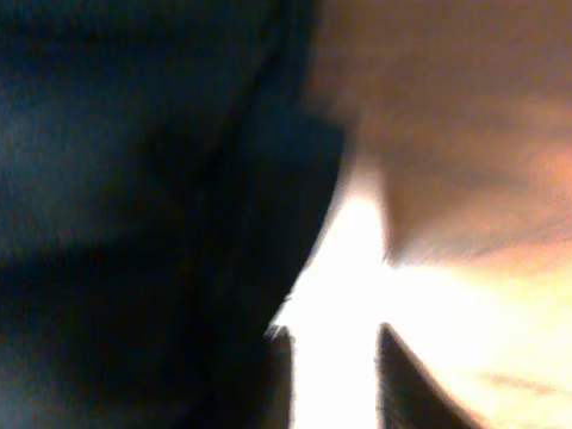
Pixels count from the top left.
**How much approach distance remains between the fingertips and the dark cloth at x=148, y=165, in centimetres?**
2.4 cm forward.

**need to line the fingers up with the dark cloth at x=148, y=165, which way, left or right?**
Looks like left.

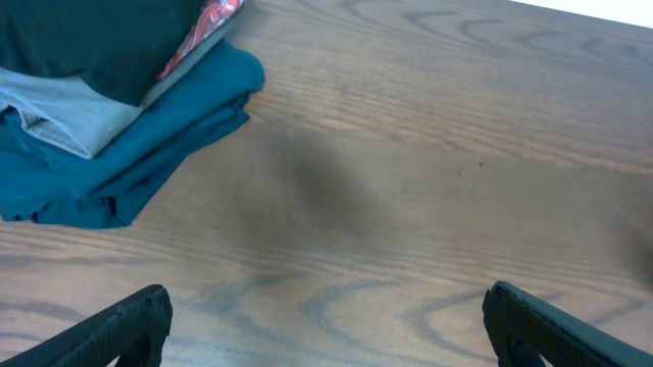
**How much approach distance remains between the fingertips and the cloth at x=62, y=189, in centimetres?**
20.7 cm forward.

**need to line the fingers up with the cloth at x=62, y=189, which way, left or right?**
Looks like left.

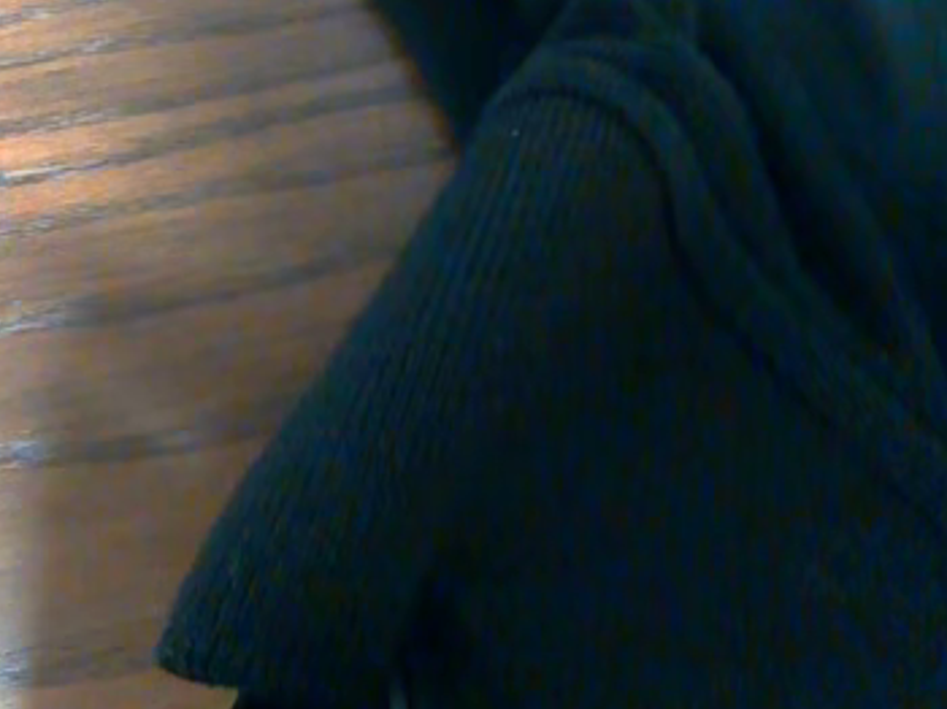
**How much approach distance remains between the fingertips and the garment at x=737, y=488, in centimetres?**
1.9 cm forward.

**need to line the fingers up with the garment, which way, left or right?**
Looks like right.

